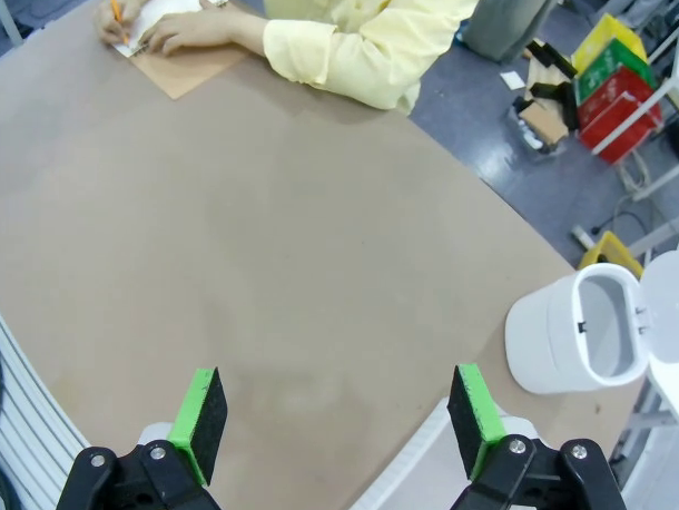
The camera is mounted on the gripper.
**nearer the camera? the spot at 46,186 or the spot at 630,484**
spot at 46,186

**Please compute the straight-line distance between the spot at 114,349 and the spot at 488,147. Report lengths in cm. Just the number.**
179

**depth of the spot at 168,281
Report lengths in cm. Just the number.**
43

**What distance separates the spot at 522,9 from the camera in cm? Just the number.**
160

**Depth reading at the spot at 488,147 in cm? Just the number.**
178

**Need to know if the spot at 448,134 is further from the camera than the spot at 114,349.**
Yes

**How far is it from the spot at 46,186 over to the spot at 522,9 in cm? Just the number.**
207

